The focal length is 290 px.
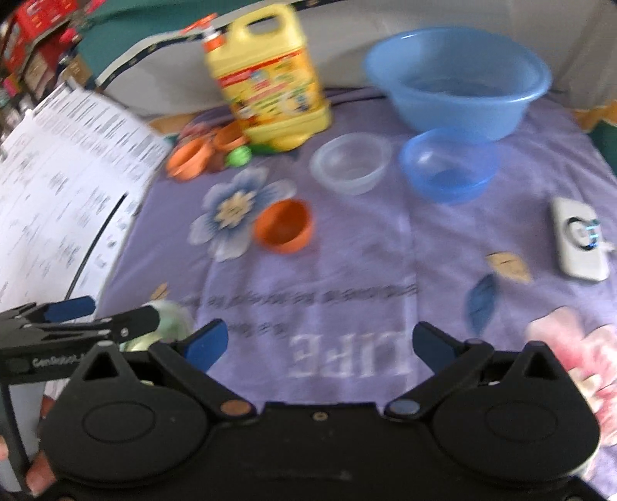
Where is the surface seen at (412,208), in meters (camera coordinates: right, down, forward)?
(0.104, -0.051, 0.304)

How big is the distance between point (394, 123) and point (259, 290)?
31.8 centimetres

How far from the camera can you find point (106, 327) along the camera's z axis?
0.12 meters

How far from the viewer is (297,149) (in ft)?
1.42

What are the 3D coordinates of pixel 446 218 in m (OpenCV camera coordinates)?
(0.136, -0.038, 0.282)

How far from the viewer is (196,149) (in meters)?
0.52

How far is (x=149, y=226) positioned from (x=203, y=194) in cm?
12.5

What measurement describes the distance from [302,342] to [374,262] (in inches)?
4.15

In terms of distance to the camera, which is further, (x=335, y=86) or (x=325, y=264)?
(x=335, y=86)

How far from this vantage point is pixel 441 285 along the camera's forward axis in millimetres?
244

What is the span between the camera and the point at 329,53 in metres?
0.43

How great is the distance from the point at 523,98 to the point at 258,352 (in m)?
0.40

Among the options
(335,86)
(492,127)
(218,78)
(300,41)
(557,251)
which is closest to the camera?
(557,251)

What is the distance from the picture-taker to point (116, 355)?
0.216 feet

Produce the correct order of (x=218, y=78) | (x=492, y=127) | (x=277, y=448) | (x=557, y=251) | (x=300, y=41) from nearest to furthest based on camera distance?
(x=277, y=448), (x=557, y=251), (x=492, y=127), (x=300, y=41), (x=218, y=78)

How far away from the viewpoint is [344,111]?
1.503 feet

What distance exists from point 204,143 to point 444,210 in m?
0.44

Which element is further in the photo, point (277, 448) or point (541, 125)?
point (541, 125)

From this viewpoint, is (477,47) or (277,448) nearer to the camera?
(277,448)

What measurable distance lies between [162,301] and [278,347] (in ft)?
0.55

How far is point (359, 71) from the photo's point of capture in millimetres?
442

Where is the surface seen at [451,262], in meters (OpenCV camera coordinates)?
(0.127, 0.008, 0.253)

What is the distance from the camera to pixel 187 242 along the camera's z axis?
39.3 centimetres
